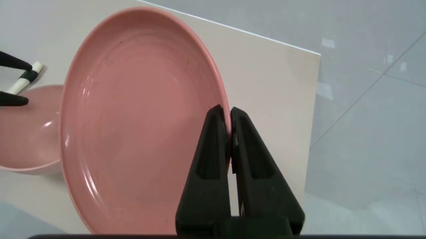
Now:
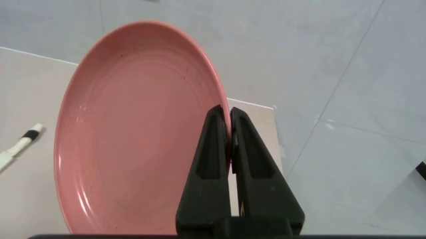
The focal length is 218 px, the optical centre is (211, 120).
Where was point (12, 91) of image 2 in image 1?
[17, 20]
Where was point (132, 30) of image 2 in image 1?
moved
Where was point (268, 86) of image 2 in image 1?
[319, 22]
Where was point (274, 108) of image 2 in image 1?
[322, 53]
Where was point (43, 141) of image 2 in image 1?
[42, 83]
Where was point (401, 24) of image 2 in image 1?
out of view
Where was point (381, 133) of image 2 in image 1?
out of view
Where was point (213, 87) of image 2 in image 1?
moved
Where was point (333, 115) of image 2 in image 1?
[406, 69]
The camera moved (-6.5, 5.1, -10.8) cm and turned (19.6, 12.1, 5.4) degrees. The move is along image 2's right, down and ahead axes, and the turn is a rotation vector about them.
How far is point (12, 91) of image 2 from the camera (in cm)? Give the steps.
Match in image 1: (17, 20)
Lens distortion: small
Without the rotation = (17, 20) rotated by (-19.6, -12.1, -5.4) degrees = (-68, 110)
Parallax in x = -68 - 12 = -80 px
Pixels from centre = -68 - 211 = -279 px
Depth = (focal length × move right - pixels from centre × move ahead) / parallax = (218 × (-6.5) - (-279) × (-10.8)) / (-80) = (-1417 - 3013.2) / (-80) = -4430.2 / (-80) = 55.4 cm
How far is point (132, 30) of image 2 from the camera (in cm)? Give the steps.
Match in image 1: it moved, so can't triangulate
Estimated depth ≈ 15.4 cm
